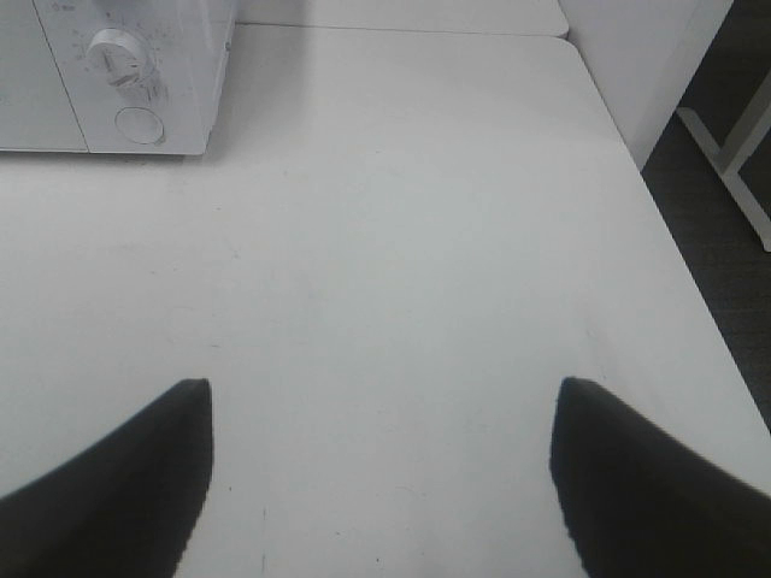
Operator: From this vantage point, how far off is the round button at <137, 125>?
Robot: 0.478m.
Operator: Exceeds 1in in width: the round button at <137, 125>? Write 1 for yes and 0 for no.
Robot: 1
